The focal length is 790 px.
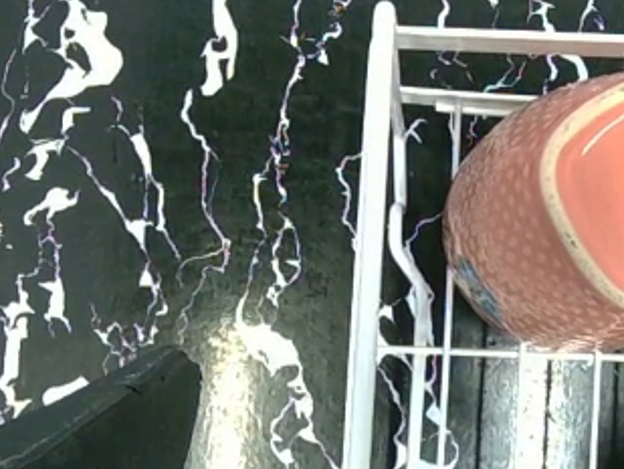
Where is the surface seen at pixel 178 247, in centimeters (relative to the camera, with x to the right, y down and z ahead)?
(-5.1, 0.6, 32.4)

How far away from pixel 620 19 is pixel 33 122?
0.793 ft

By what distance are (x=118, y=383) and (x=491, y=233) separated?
98 millimetres

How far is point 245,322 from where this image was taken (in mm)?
319

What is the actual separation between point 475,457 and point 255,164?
5.75 inches

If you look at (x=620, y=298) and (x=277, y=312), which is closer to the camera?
(x=620, y=298)

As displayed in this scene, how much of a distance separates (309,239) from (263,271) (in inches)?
0.88

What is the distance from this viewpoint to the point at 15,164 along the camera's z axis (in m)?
0.335

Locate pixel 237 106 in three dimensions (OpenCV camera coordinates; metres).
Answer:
(-0.029, -0.051, 0.327)

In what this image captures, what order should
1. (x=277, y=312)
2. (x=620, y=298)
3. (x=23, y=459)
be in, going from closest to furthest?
(x=23, y=459) < (x=620, y=298) < (x=277, y=312)

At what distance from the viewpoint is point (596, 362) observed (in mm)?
295

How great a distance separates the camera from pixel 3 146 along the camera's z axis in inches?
13.22

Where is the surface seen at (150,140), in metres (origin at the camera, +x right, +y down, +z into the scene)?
(-0.063, -0.037, 0.330)

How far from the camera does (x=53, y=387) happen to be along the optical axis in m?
0.325

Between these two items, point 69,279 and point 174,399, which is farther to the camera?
point 69,279

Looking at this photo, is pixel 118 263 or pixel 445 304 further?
pixel 118 263

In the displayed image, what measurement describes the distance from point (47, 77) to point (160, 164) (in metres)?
0.058

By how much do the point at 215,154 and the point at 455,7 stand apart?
114mm

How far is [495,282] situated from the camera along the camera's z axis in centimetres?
19.6

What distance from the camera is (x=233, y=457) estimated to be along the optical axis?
0.314 meters

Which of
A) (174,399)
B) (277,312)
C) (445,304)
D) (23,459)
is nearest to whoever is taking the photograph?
(23,459)

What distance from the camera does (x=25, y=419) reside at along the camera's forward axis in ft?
0.360

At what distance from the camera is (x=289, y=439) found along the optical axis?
313mm
